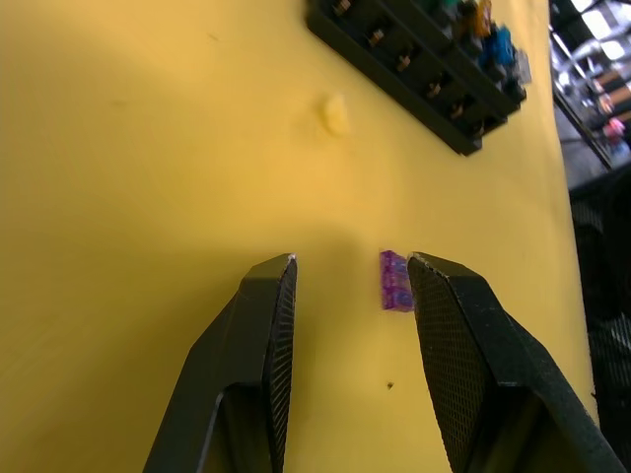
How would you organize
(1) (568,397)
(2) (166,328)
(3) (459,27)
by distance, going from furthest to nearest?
(3) (459,27), (2) (166,328), (1) (568,397)

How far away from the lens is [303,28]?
0.145 m

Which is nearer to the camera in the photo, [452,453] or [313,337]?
[452,453]

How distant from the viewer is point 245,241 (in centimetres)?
9.7

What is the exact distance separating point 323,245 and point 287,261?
0.085ft

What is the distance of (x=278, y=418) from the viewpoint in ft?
0.211

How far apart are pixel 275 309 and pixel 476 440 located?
0.127 feet

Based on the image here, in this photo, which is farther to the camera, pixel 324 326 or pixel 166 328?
pixel 324 326

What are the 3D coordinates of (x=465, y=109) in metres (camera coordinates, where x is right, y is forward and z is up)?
(0.066, 0.169, 0.056)

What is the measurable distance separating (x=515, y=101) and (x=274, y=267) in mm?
138

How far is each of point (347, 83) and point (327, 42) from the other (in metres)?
0.017

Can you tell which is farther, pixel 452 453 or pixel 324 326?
pixel 324 326

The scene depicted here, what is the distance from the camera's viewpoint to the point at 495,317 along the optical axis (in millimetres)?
66

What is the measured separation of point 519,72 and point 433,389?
14.6 cm

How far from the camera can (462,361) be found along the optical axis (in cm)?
6.5

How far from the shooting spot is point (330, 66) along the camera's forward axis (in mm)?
148

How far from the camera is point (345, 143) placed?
13.0 cm

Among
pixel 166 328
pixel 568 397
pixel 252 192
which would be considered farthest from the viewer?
pixel 252 192

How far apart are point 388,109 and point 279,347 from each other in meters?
0.127

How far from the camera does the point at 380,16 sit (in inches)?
5.60

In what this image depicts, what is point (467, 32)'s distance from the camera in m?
0.149

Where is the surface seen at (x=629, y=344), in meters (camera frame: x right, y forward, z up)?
(0.224, 0.273, -0.077)

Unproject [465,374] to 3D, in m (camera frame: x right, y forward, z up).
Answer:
(0.025, 0.064, -0.023)
